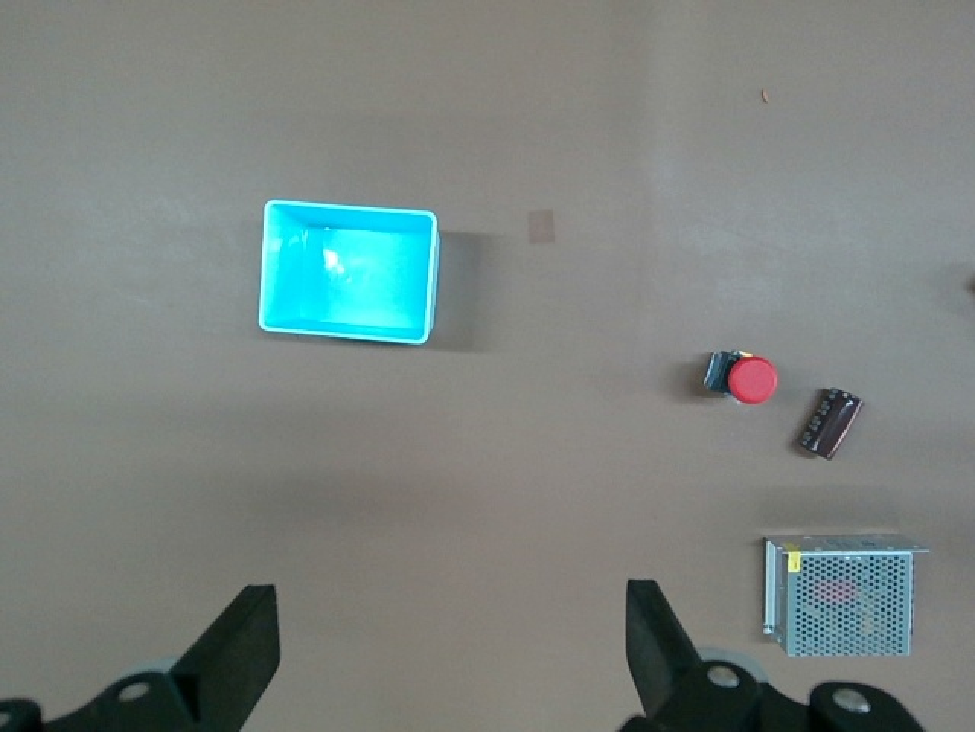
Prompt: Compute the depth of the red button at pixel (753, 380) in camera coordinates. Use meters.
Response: Estimated at 0.47 meters.

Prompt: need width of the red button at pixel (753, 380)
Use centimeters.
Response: Best guess: 4 centimeters.

